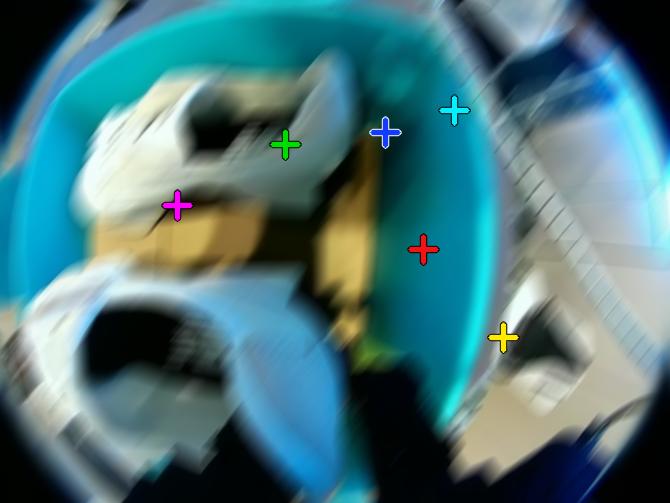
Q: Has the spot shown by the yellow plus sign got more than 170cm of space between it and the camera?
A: No
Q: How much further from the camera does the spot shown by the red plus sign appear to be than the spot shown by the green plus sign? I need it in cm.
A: 2.1cm
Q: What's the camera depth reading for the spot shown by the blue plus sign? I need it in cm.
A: 18.3cm
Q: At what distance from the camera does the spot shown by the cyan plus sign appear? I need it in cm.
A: 8.6cm
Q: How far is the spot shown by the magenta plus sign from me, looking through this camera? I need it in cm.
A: 17.7cm
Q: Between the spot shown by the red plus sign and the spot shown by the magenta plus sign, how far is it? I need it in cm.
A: 22.0cm
